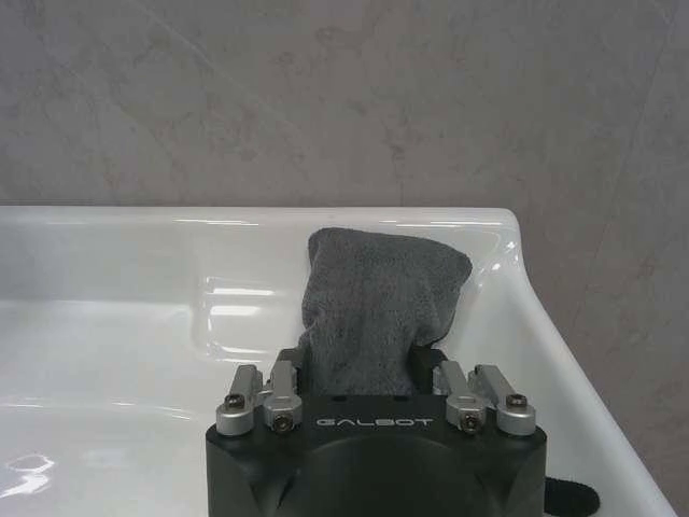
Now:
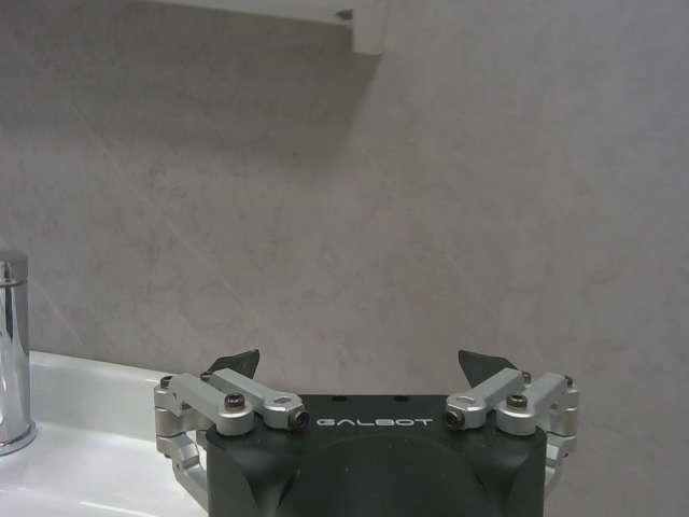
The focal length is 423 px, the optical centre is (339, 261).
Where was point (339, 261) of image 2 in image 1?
out of view
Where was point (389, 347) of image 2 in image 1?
[472, 113]
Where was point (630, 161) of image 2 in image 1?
out of view
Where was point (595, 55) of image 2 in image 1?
out of view
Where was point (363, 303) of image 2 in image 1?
[424, 35]
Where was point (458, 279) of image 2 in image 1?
out of view
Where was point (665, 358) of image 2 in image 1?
out of view
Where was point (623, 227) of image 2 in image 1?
out of view
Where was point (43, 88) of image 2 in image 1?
out of view
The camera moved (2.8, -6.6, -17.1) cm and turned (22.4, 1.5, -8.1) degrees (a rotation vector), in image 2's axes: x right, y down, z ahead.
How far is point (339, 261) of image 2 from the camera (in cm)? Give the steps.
Same point in image 1: out of view, so can't triangulate
Depth by eye ≈ 44.4 cm
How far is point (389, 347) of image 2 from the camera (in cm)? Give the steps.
Same point in image 1: (472, 113)
Lens distortion: small
With the camera's turn undone = (472, 113) rotated by (-22.4, -1.5, 8.1) degrees = (461, 302)
Parallax in x = 461 − 389 = 72 px
Pixels from centre = 461 − 339 = 122 px
Depth = (focal length × move right − pixels from centre × move ahead) ÷ parallax = (423 × 2.8 − 122 × (-17.1)) ÷ 72 = (1184.4 − (-2086.2)) ÷ 72 = 3270.6 ÷ 72 = 45.4 cm
